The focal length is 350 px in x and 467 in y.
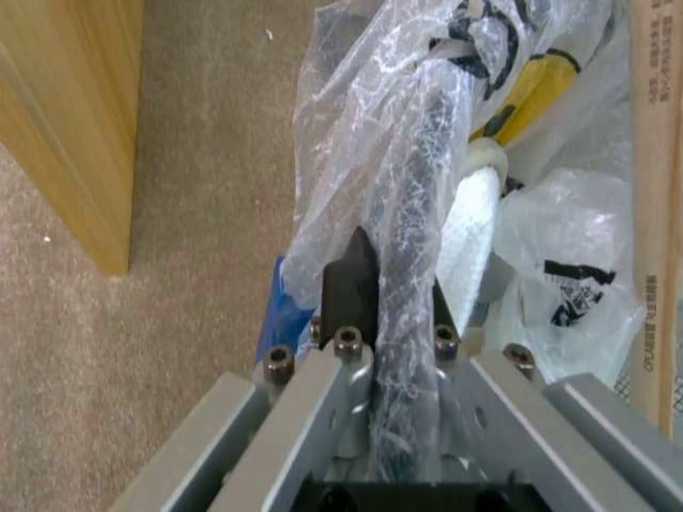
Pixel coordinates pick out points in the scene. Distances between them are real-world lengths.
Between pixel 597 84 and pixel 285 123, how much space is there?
38.6 cm

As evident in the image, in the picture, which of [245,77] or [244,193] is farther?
[245,77]

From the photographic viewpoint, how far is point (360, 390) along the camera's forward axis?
98mm

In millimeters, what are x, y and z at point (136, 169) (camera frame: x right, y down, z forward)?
(-241, -78, 408)

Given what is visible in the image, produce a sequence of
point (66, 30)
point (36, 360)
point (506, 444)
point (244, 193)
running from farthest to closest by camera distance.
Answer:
point (244, 193) > point (36, 360) > point (66, 30) > point (506, 444)

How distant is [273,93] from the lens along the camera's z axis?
0.489 meters

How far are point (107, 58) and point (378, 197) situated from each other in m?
0.343

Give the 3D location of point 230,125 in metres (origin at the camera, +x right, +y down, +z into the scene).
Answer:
(-0.145, -0.130, 0.456)

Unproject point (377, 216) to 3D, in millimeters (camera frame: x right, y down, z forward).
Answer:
(13, -11, 125)

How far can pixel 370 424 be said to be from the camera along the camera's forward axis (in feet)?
0.329

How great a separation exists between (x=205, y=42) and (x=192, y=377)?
0.350 meters

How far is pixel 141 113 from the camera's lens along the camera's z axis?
433 millimetres

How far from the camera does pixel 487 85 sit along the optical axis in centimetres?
12.5

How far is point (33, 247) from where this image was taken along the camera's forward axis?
353 mm

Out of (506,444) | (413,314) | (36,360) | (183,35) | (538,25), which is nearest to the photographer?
(506,444)

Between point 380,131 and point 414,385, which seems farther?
point 380,131

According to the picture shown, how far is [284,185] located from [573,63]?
1.149 ft

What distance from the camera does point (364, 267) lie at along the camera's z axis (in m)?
0.122

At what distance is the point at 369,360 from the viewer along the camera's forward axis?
0.330ft

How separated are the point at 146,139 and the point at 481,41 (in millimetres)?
418

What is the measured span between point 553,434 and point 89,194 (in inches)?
13.06

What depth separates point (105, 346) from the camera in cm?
34.3

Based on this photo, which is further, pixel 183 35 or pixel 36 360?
pixel 183 35
